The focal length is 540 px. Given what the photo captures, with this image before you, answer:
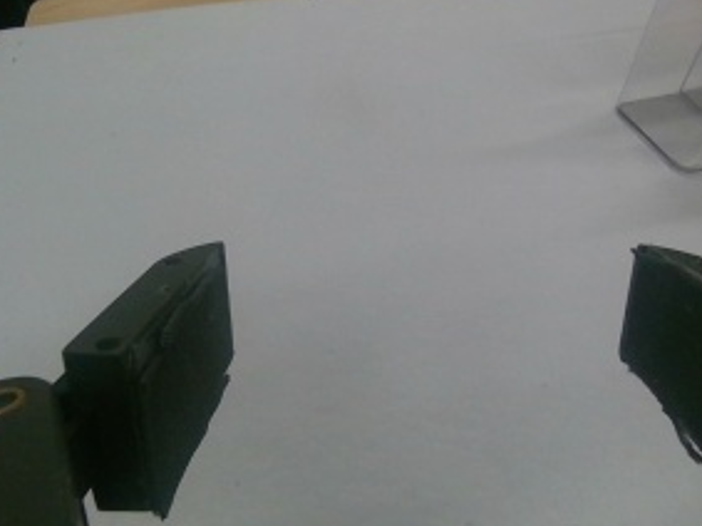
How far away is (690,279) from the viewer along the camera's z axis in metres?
0.080

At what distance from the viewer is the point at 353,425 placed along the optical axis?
0.555 feet

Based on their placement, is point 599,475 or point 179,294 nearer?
point 179,294

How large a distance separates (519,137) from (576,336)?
0.385 ft

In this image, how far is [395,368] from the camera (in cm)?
18.2

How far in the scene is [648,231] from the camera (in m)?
0.221

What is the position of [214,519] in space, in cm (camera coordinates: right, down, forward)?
(-3.8, 7.3, 15.2)

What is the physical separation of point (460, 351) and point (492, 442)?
3.4cm

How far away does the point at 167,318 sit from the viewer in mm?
75

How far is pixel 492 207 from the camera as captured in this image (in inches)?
9.16

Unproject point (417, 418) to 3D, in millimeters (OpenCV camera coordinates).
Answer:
(21, 49, 170)

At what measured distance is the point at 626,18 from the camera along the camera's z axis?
0.347 metres

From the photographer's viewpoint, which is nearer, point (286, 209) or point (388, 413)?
point (388, 413)

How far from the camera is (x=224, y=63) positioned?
12.44 inches

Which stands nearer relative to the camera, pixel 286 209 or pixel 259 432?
pixel 259 432

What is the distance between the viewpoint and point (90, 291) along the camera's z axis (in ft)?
0.679

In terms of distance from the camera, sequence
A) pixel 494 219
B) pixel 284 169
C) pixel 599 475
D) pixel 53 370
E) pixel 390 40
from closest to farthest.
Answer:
1. pixel 599 475
2. pixel 53 370
3. pixel 494 219
4. pixel 284 169
5. pixel 390 40

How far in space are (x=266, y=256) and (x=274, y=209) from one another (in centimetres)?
2.7

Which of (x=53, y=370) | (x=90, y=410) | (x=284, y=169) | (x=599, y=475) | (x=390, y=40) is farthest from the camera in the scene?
(x=390, y=40)

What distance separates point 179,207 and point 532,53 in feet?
0.739

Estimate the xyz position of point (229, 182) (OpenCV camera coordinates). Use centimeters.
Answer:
(-5.5, -3.6, 24.7)

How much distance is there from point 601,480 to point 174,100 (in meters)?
0.263

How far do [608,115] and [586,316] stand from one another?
0.137 m
